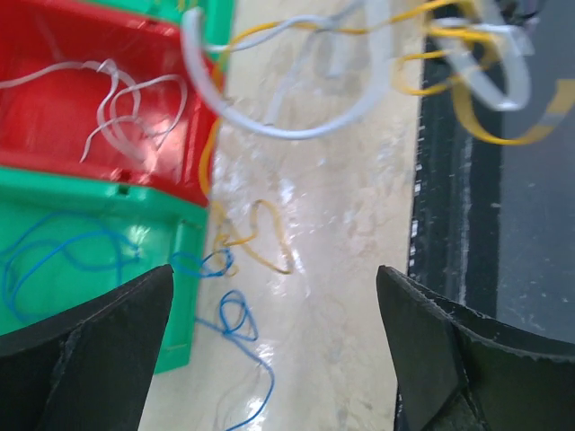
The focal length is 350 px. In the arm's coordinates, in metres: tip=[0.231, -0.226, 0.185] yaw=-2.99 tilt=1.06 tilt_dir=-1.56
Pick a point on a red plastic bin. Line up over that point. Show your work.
Red plastic bin: at (47, 112)
Going straight down, the gripper lands at: (235, 283)
Error right in the picture: about -0.159 m
Error up in the picture: about 0.137 m
Picture right, in the arm's axes = (cos(yaw), sin(yaw)) = (cos(-2.99), sin(-2.99)) = (-0.989, -0.151)
Picture up, in the arm's axes = (-sin(yaw), cos(yaw)) = (0.151, -0.989)
Move = error right * picture right + error up * picture up = -0.159 * (-0.989, -0.151) + 0.137 * (0.151, -0.989) = (0.178, -0.111) m
New position = tip + move = (0.231, -0.226) + (0.178, -0.111) = (0.409, -0.337) m
Distance to move = sqrt(0.178^2 + (-0.111)^2) = 0.210 m
Already lined up (within 0.02 m)? 0.210 >= 0.02, so no
